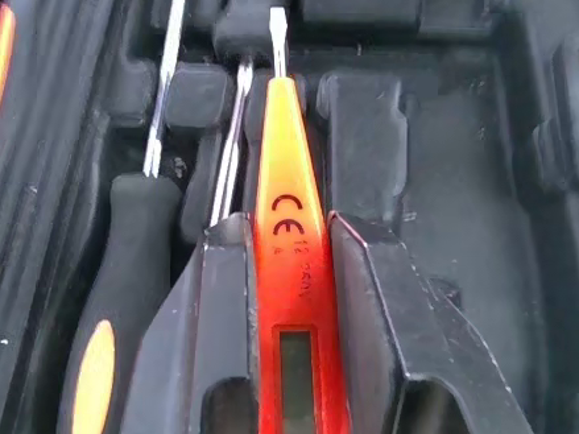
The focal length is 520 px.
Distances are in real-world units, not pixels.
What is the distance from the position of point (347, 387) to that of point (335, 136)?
2.80 inches

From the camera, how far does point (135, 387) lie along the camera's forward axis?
6.0 centimetres

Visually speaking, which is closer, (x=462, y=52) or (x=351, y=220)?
(x=351, y=220)

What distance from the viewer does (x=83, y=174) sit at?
0.133m

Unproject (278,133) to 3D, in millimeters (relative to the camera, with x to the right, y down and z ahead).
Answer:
(-2, -16, 102)

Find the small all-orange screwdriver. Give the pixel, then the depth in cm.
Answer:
(288, 284), 9.0 cm

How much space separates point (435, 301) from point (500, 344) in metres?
0.075

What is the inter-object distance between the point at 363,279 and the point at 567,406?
0.259 feet

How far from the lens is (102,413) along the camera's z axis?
4.47 inches

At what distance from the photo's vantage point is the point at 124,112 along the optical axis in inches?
5.51

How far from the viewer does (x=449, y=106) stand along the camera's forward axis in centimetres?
15.5

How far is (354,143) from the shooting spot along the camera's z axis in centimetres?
13.5

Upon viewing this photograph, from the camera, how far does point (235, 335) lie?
6.3 centimetres

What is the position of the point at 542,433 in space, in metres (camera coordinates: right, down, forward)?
(0.060, 0.051, 0.128)

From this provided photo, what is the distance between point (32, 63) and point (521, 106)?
0.136 meters

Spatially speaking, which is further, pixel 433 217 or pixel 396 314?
pixel 433 217

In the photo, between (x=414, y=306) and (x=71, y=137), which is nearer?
(x=414, y=306)

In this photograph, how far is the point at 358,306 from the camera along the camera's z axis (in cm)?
7.6
